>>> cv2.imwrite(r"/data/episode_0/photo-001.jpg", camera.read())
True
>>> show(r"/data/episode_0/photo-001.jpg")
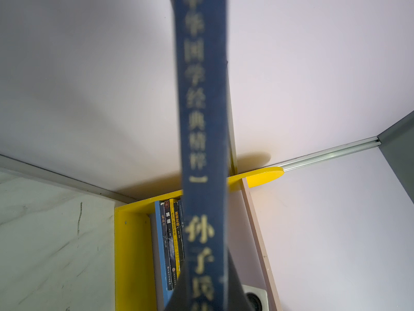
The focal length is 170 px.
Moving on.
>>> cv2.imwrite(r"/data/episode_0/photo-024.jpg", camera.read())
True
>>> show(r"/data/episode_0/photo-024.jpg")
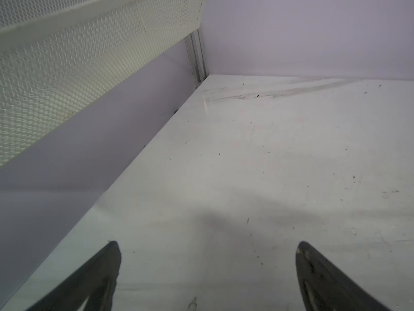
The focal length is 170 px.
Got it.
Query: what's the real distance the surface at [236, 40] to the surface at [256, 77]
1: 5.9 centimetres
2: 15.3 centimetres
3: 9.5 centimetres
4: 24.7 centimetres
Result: 3: 9.5 centimetres
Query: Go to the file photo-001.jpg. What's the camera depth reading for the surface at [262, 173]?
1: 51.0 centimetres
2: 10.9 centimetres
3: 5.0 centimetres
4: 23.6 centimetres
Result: 1: 51.0 centimetres
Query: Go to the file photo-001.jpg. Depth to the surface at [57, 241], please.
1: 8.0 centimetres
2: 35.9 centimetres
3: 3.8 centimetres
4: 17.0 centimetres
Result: 2: 35.9 centimetres
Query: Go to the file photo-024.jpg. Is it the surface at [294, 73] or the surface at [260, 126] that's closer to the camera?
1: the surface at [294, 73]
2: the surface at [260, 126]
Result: 2: the surface at [260, 126]
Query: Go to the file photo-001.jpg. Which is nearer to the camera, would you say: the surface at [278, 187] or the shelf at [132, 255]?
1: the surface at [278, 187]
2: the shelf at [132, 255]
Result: 2: the shelf at [132, 255]
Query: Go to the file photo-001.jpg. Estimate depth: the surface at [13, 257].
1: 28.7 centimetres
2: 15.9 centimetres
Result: 1: 28.7 centimetres
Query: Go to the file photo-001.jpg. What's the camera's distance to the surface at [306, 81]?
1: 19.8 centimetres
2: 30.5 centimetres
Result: 2: 30.5 centimetres
